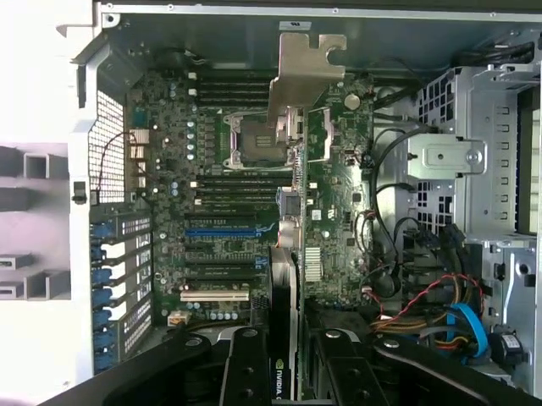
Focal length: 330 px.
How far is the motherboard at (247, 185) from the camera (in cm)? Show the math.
True span ≈ 31.7 cm
Endpoints: (245, 319), (250, 72)
Span in the image = √((250 − 245)² + (319 − 72)²) = 247 px
Distance = focal length × true span ÷ span in the image = 330 × 31.7 ÷ 247 = 42.4 cm
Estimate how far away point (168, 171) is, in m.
0.423
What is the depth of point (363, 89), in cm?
42.9
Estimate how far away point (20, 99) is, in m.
0.436
